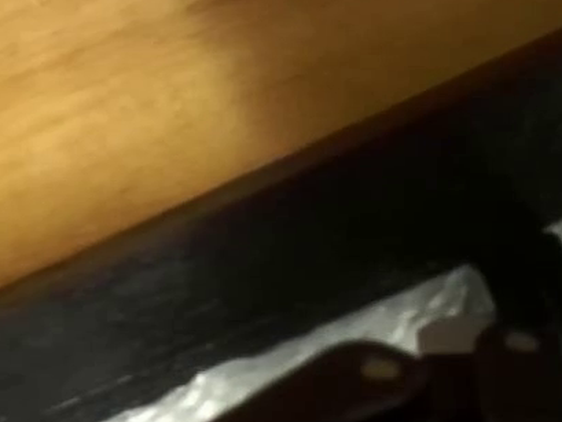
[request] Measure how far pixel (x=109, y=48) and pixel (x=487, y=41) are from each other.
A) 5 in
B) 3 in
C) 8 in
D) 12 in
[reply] B
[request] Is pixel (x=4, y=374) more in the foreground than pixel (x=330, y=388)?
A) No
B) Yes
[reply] A
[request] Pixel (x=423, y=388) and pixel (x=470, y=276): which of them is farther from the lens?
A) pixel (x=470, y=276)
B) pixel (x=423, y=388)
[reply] A
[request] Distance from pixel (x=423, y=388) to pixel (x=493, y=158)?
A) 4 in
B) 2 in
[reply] B
